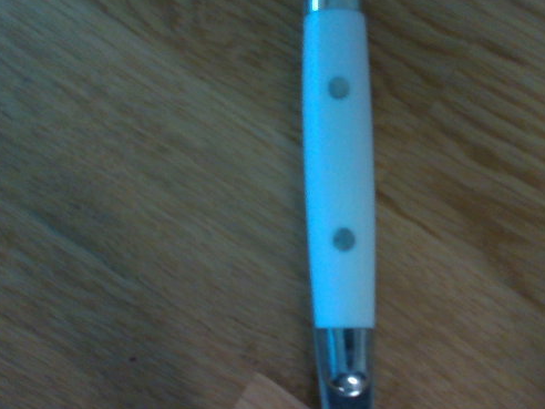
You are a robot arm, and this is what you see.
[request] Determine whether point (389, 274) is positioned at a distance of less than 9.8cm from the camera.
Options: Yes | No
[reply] No
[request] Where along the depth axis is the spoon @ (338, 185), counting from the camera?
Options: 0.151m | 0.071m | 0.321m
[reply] 0.151m
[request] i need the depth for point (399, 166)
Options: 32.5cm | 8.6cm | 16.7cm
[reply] 16.7cm
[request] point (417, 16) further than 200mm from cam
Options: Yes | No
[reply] No
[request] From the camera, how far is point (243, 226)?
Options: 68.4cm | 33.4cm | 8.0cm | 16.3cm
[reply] 16.3cm
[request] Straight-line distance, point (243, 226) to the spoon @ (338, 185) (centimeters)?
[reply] 2.7cm
